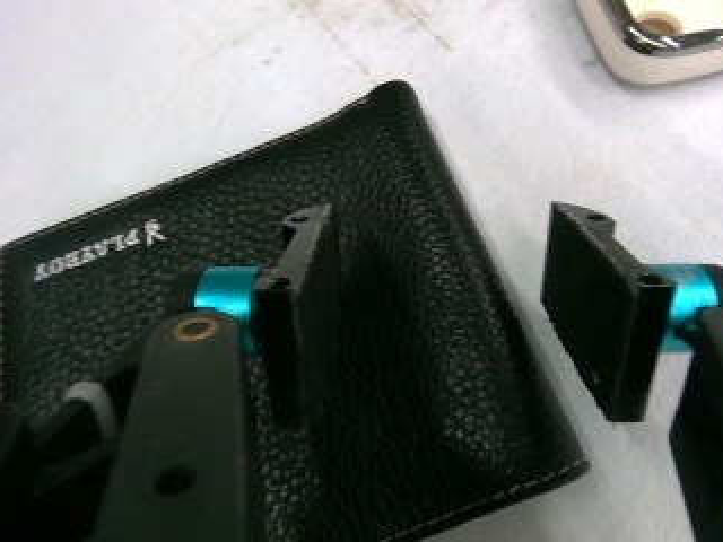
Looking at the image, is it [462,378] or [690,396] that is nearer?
[690,396]

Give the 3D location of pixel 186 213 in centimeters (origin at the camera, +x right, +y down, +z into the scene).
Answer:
(-4.1, -1.4, 12.0)

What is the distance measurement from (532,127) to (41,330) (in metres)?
0.130

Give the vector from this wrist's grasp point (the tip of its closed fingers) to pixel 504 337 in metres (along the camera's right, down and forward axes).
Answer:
(0.010, 0.007, -0.016)

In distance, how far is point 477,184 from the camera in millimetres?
122

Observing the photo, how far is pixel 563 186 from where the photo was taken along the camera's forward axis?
117 millimetres

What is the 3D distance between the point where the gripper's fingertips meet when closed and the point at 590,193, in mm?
45

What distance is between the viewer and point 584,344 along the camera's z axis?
0.263ft

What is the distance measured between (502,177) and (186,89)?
10.2cm

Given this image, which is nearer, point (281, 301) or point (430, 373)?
point (281, 301)

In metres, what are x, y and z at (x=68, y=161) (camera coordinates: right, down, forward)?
(-0.089, -0.034, 0.157)

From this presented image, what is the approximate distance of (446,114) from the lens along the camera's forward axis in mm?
132

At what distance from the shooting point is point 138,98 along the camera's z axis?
0.525 feet

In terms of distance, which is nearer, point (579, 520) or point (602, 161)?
point (579, 520)

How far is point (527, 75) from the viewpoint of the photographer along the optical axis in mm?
130

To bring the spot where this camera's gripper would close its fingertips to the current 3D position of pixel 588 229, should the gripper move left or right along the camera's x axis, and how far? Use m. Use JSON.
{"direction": "right", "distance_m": 0.019}

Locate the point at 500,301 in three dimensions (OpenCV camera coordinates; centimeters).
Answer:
(2.8, 0.6, 9.6)

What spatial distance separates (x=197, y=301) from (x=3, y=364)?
8.1 centimetres

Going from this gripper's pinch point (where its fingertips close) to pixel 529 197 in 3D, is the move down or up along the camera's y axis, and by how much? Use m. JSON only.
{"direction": "up", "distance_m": 0.024}

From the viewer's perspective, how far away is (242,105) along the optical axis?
0.149m

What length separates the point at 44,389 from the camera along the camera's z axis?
113 millimetres

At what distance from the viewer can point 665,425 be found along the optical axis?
94 mm

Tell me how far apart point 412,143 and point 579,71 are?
55mm

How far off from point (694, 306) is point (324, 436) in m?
0.066

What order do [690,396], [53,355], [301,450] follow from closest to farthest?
[690,396], [301,450], [53,355]

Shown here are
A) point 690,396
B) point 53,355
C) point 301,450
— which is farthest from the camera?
point 53,355
